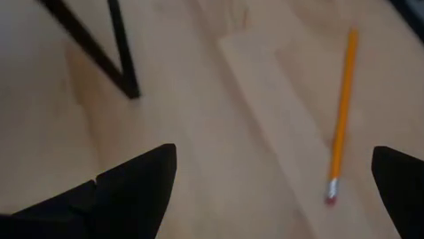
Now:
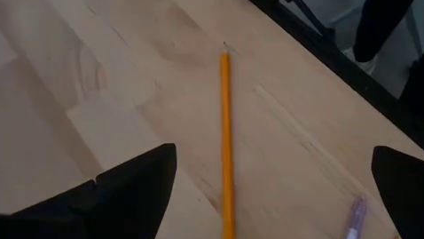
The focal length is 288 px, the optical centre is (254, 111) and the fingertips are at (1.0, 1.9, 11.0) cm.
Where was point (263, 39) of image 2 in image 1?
[386, 25]
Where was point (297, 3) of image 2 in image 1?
out of view
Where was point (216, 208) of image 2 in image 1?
[328, 147]
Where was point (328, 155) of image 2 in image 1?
out of view
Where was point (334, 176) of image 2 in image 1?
out of view
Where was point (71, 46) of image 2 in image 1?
out of view
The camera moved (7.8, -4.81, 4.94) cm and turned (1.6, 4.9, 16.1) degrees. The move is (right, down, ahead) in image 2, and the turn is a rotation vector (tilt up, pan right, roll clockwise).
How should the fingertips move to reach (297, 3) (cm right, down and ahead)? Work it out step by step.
Same point in image 1: out of view, so can't triangulate
Depth ≈ 27.2 cm
Right of the camera = (x - centre x) × depth / focal length = (297 - 254) × 27.2 / 288 = 4.1 cm
Down from the camera = (y - centre y) × depth / focal length = (3 - 111) × 27.2 / 288 = -10.2 cm
Offset = (right, down, depth) - fingertips = (4.1, -10.2, 27.2) - (1.0, 1.9, 11.0) = (3.1, -12.1, 16.2) cm
If I closed now, would that point be between the fingertips? no
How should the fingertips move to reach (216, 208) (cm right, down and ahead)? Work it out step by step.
Same point in image 1: (328, 147)
Lens distortion: small
With the camera's turn undone = (328, 147) rotated by (-1.6, -4.9, -16.1) degrees = (311, 136)
Parallax in x = 311 - 216 = 95 px
Pixels from centre = 311 - 254 = 57 px
Depth = (focal length × move right - pixels from centre × move ahead) / parallax = (288 × 7.8 - 57 × 4.94) / 95 = (2246.4 - 281.58) / 95 = 1964.82 / 95 = 20.7 cm
Right of the camera = (x - centre x) × depth / focal length = (216 - 254) × 20.7 / 288 = -2.7 cm
Down from the camera = (y - centre y) × depth / focal length = (208 - 111) × 20.7 / 288 = 7.0 cm
Offset = (right, down, depth) - fingertips = (-2.7, 7.0, 20.7) - (1.0, 1.9, 11.0) = (-3.7, 5.1, 9.7) cm
If I closed now, would that point be between the fingertips? no
